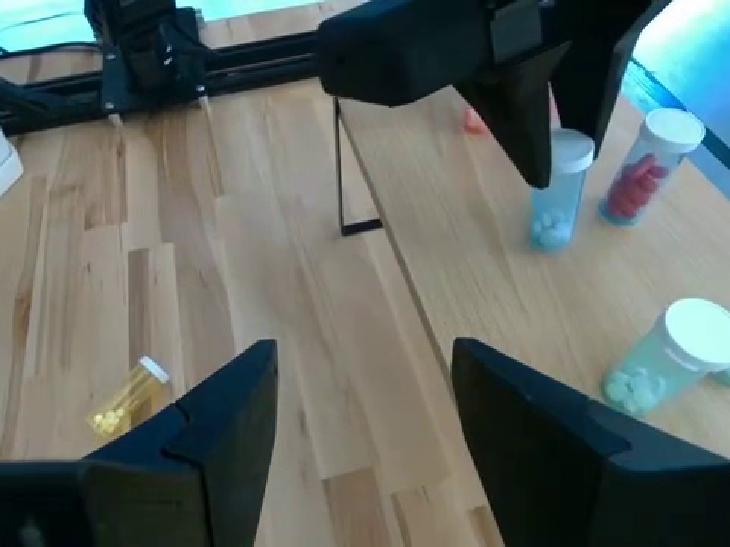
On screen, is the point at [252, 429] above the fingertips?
no
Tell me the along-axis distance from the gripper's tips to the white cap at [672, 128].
15.1 centimetres
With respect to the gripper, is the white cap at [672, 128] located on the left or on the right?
right
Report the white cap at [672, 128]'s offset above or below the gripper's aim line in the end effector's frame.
3.8 centimetres up
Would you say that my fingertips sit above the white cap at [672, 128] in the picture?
no
